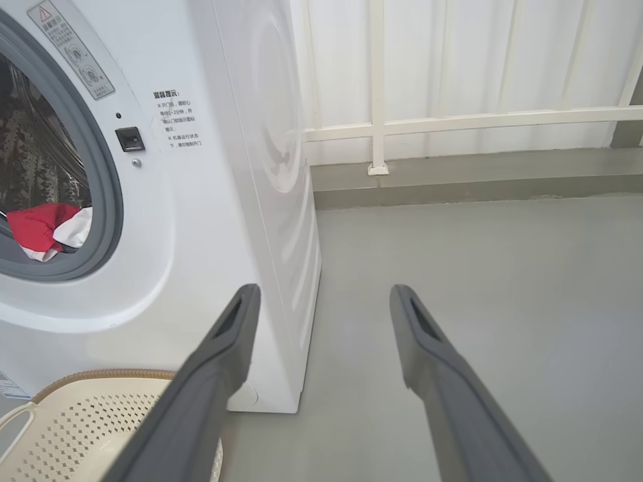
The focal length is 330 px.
camera depth of the white railing at pixel [489, 120]:
105.3 centimetres.
which farther the spot at [605, 38] or the spot at [294, 442]:
The spot at [605, 38].
measured depth of the spot at [515, 279]:
74.0 centimetres.
deeper of the spot at [167, 298] and the spot at [31, 48]:
The spot at [167, 298].
